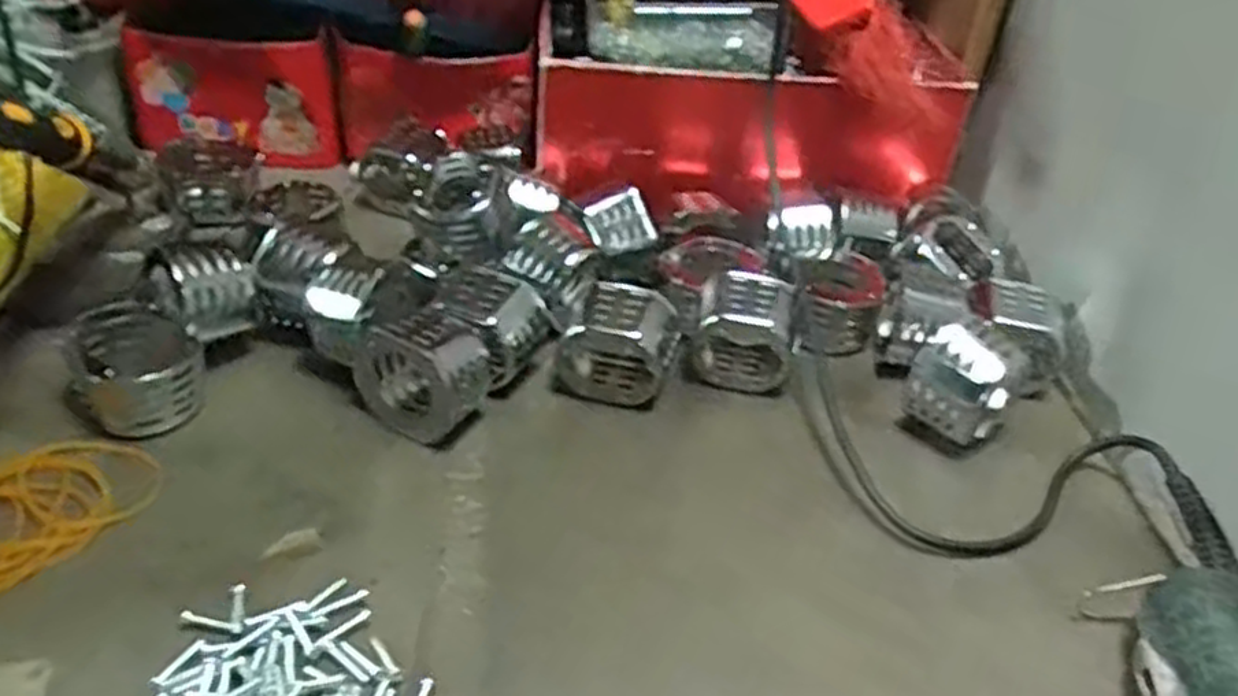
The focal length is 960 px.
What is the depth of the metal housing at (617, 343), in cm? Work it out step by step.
Edge pixels: (617, 281), (617, 406)
Physical span ≈ 6.3 cm
Span in pixels = 406 − 281 = 125 px
Distance from the camera = focal length × physical span / span in pixels = 960 × 6.3 / 125 = 48.4 cm
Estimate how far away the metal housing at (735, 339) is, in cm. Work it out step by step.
Edge pixels: (741, 270), (741, 392)
Physical span ≈ 6.4 cm
Span in pixels = 392 − 270 = 122 px
Distance from the camera = focal length × physical span / span in pixels = 960 × 6.4 / 122 = 50.4 cm
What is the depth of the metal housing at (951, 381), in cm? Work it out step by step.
Edge pixels: (956, 322), (956, 456)
Physical span ≈ 6.6 cm
Span in pixels = 456 − 322 = 134 px
Distance from the camera = focal length × physical span / span in pixels = 960 × 6.6 / 134 = 47.3 cm
